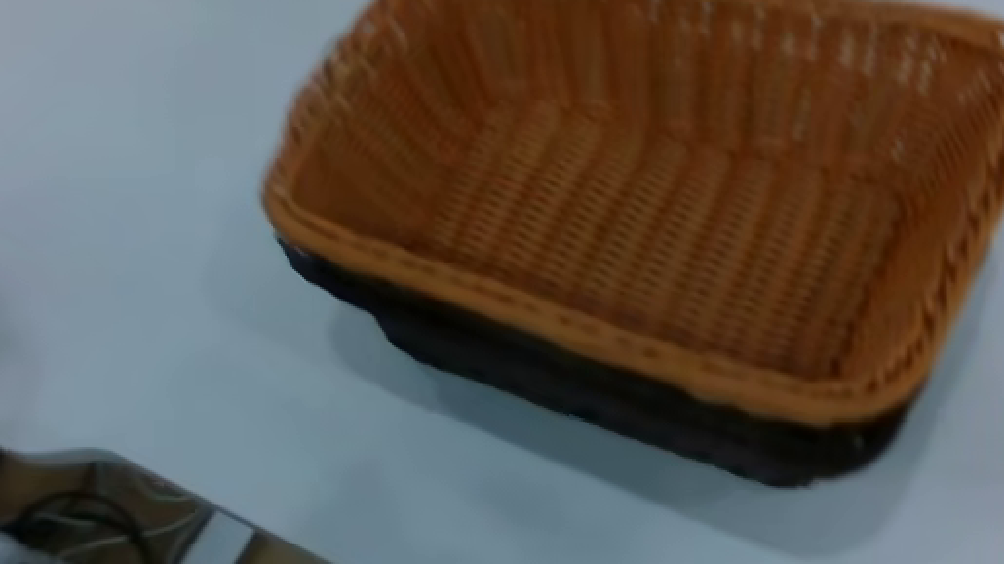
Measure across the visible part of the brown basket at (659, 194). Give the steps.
True span ≈ 29.9 cm
Edge pixels: (327, 59), (971, 284)
Apparent span = √((971 − 327)² + (284 − 59)²) = 682 px
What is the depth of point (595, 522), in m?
0.574
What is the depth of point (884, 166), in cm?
55.9
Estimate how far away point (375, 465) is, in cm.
61.3
